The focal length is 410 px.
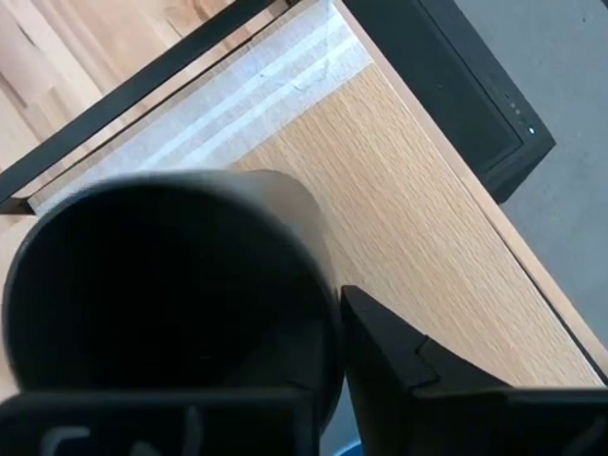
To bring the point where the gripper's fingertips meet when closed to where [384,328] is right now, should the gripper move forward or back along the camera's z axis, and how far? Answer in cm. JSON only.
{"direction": "back", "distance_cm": 2.9}

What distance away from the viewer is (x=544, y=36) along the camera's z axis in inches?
51.01

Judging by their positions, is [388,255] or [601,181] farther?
[601,181]

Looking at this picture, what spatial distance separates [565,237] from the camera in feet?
4.174

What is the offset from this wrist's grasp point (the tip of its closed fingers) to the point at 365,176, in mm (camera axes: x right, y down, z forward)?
(24, -47, 112)

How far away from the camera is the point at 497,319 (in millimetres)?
221

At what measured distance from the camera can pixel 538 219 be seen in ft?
4.171

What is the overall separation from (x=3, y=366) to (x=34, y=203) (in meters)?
0.229

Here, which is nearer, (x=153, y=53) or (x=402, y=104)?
(x=402, y=104)

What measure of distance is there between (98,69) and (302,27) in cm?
23.7

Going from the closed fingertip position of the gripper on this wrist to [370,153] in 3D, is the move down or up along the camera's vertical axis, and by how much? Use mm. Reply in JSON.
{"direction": "up", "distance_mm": 59}

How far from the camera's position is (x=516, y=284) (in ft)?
0.726

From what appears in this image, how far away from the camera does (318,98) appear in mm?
222

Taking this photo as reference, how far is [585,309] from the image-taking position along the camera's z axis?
126.7 cm

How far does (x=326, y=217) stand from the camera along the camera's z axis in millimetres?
221

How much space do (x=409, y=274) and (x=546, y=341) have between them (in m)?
0.083

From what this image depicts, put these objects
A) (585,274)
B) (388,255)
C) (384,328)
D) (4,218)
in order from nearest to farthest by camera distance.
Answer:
(384,328) < (388,255) < (4,218) < (585,274)

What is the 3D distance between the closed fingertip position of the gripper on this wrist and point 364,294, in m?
0.010

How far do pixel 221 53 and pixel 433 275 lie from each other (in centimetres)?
16.6

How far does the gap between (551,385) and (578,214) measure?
1282 mm

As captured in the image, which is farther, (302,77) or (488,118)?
(488,118)

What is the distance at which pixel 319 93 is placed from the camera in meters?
0.223

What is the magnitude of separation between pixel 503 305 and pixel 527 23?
140.8 centimetres

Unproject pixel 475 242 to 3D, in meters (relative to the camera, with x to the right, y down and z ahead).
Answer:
(0.092, 0.008, 0.221)

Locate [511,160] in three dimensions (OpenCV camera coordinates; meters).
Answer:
(0.375, -0.123, 0.747)

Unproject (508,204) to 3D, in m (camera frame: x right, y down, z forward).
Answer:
(0.630, -0.072, 1.268)

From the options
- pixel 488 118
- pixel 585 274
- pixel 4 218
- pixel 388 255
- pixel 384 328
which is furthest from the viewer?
pixel 585 274
